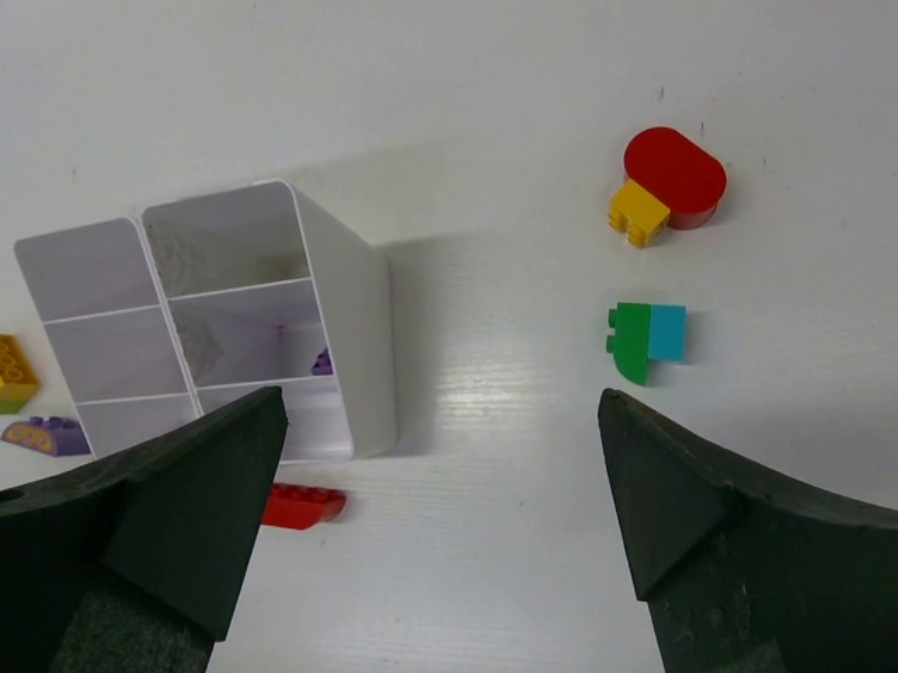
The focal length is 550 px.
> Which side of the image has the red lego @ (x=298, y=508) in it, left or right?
left
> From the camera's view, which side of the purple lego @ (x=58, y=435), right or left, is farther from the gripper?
left
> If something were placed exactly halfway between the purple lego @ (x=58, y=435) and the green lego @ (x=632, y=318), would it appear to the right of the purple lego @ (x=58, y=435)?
yes
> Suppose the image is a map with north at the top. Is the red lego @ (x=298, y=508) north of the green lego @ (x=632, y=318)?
no
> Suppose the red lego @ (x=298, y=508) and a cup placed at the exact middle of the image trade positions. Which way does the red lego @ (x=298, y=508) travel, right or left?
right
